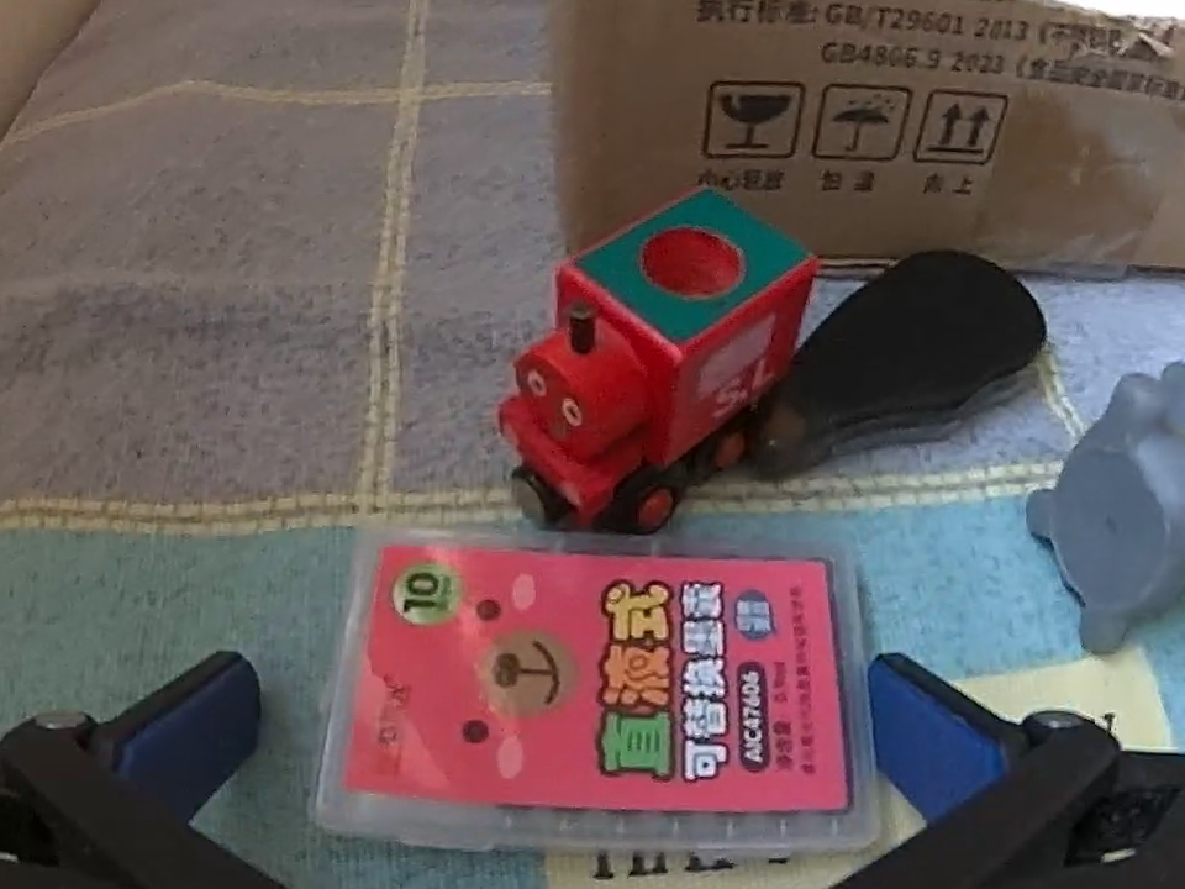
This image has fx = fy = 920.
Would the cardboard box seen at x=877, y=108 appear on the right or left if this photo were shown mirrored?
A: right
B: left
B
With the least rotation, the arm should get the cardboard box seen at x=877, y=108 off the edge of the image. Should the camera yaw left or right?
A: right
B: left
B
